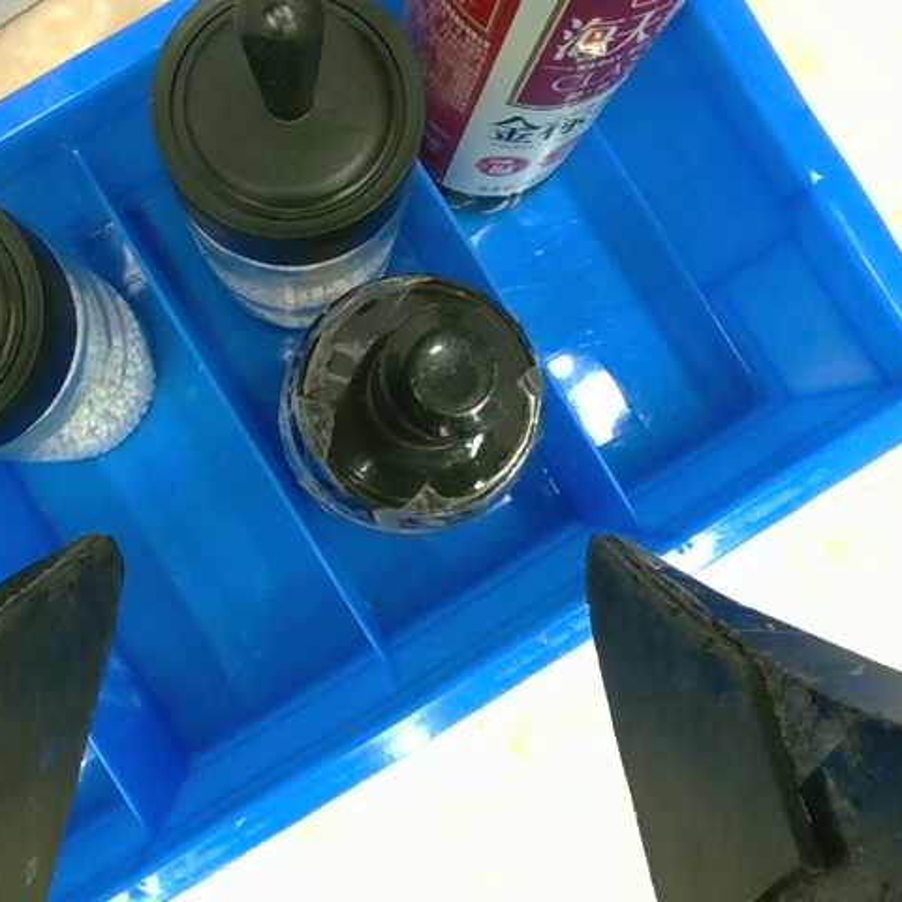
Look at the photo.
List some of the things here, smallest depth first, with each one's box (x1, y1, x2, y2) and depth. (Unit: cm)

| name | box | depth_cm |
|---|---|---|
| black-capped bottle | [280, 276, 543, 532] | 14.6 |
| jar with black lid | [150, 0, 425, 327] | 17.8 |
| dark red bottle | [406, 0, 684, 210] | 19.1 |

